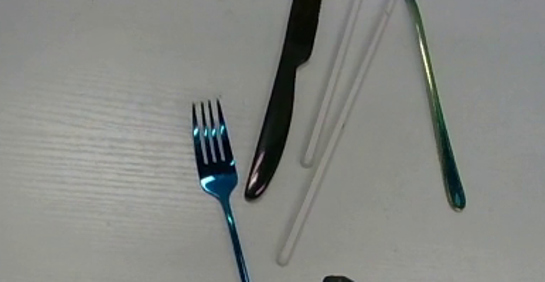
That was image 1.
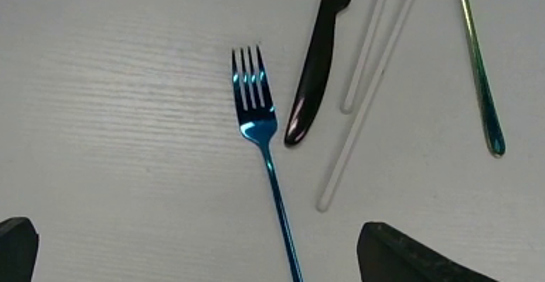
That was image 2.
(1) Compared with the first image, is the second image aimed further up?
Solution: no
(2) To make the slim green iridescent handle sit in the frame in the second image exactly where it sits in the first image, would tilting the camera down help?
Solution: no
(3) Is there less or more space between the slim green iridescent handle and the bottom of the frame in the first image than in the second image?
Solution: less
